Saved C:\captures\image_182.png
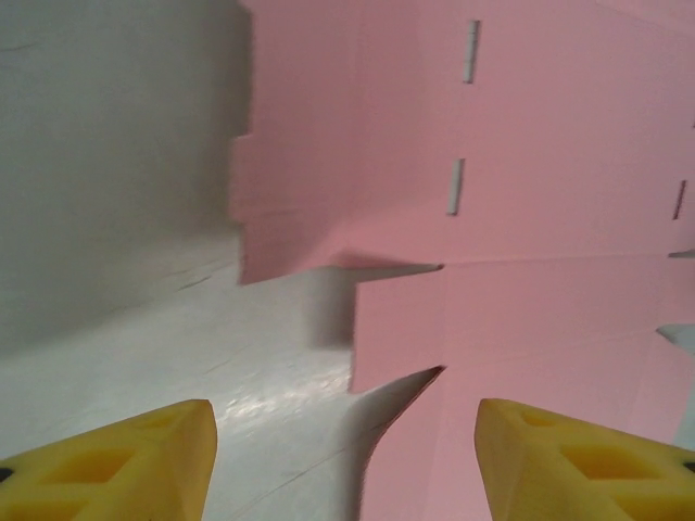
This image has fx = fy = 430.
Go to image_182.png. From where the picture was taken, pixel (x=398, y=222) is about 14.5 cm away.
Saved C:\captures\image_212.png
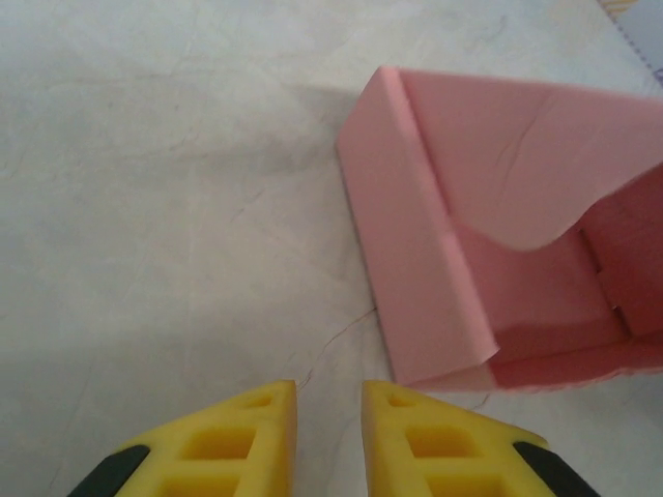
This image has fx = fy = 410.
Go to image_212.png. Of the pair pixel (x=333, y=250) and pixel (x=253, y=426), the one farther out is pixel (x=333, y=250).
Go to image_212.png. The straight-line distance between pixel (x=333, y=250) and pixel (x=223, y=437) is 8.5 cm.
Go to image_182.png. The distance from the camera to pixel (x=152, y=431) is 7.5 cm.
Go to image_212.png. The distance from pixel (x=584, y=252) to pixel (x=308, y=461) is 19.0 cm.
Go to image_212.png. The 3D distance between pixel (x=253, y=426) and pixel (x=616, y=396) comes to 18.5 cm.
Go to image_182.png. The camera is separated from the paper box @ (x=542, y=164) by 16.8 cm.
